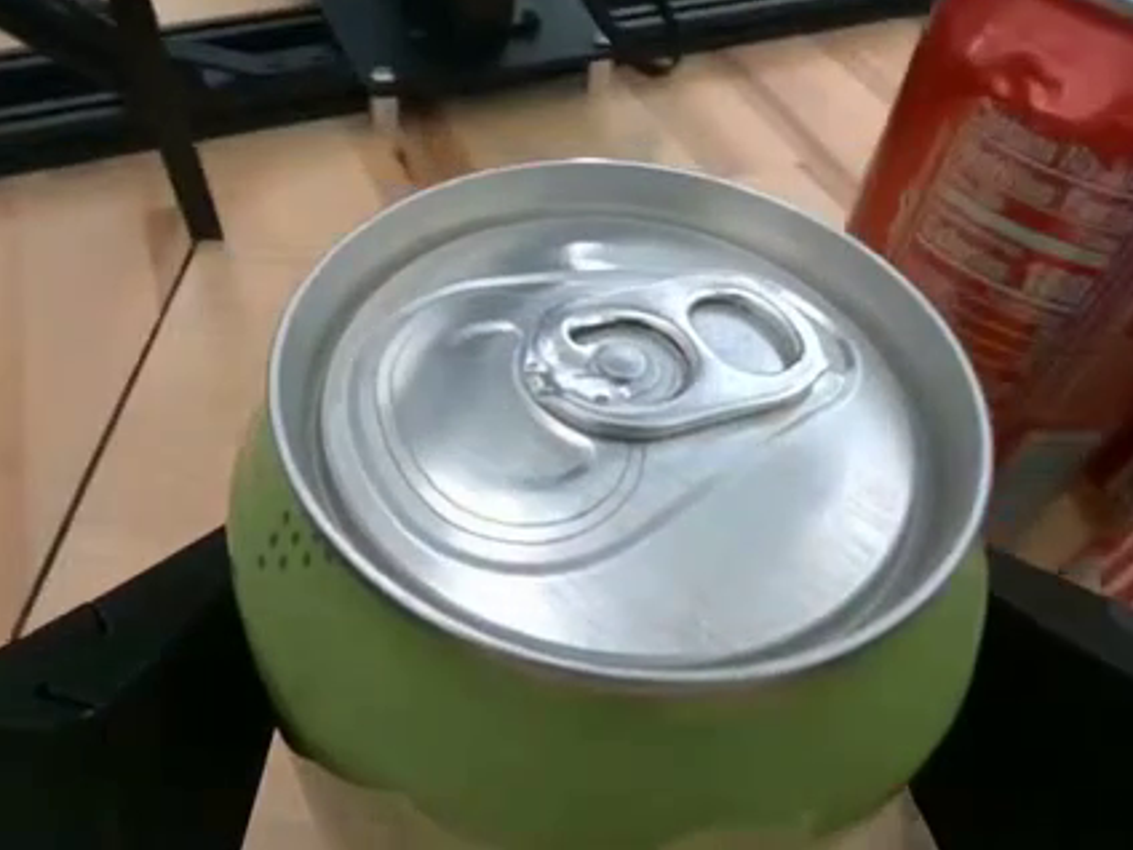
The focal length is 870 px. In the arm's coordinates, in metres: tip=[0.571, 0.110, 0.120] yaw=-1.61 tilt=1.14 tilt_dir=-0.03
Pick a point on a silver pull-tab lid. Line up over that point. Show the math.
Silver pull-tab lid: at (623, 493)
Spot straight below the gripper: (578, 522)
Offset right in the image ≈ 0.000 m
Offset up in the image ≈ -0.024 m (measured parallel to the ground, though from here the point appears above the landing spot)
Image right, in the arm's axes = (cos(yaw), sin(yaw)) = (cos(-1.61), sin(-1.61)) = (-0.039, -0.999)
Image up, in the arm's axes = (-sin(yaw), cos(yaw)) = (0.999, -0.039)
Move = offset right × image right + offset up × image up = 0.000 × (-0.039, -0.999) + (-0.024) × (0.999, -0.039) = (-0.024, 0.001) m
New position = tip + move = (0.571, 0.110) + (-0.024, 0.001) = (0.547, 0.111) m
Length of the move = √((-0.024)² + 0.001²) = 0.024 m
Lined up to begin with (within 0.02 m)? 0.024 ≥ 0.02, so no
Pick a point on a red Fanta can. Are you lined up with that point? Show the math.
Red Fanta can: at (1118, 185)
Spot straight below the gripper: (578, 522)
Offset right in the image ≈ 0.079 m
Offset up in the image ≈ 0.043 m
Image right, in the arm's axes = (cos(yaw), sin(yaw)) = (cos(-1.61), sin(-1.61)) = (-0.039, -0.999)
Image up, in the arm's axes = (-sin(yaw), cos(yaw)) = (0.999, -0.039)
Move = offset right × image right + offset up × image up = 0.079 × (-0.039, -0.999) + 0.043 × (0.999, -0.039) = (0.040, -0.081) m
New position = tip + move = (0.571, 0.110) + (0.040, -0.081) = (0.611, 0.029) m
Length of the move = √(0.040² + (-0.081)²) = 0.090 m
Lined up (within 0.02 m)? 0.090 ≥ 0.02, so no
